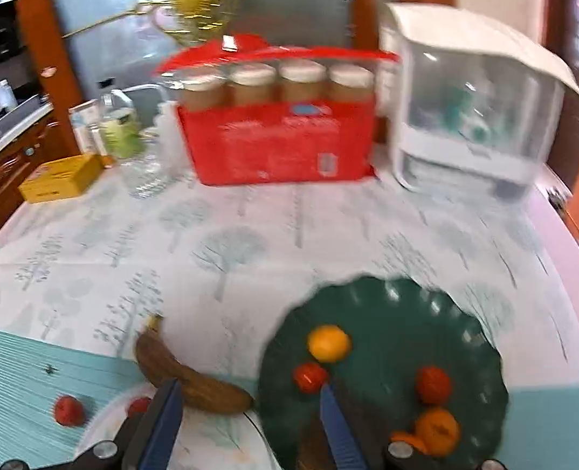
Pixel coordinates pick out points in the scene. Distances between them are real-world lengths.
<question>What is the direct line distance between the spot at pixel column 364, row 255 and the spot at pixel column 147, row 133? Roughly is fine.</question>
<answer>The vector from the spot at pixel column 364, row 255 to the spot at pixel column 147, row 133 has a length of 0.47 m.</answer>
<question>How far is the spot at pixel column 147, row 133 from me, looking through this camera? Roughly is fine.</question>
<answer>Seen from the camera, the spot at pixel column 147, row 133 lies at a depth of 0.59 m.</answer>
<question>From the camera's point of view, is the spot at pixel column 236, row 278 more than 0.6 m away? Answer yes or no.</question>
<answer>no</answer>
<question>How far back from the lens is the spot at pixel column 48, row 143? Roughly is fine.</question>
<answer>From the look of it, the spot at pixel column 48, row 143 is 1.39 m from the camera.</answer>
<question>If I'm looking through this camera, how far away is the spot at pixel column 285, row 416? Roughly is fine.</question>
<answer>From the look of it, the spot at pixel column 285, row 416 is 0.24 m from the camera.</answer>
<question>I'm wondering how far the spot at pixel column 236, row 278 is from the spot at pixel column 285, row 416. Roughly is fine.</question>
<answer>Going straight from the spot at pixel column 285, row 416 to the spot at pixel column 236, row 278 covers 0.18 m.</answer>
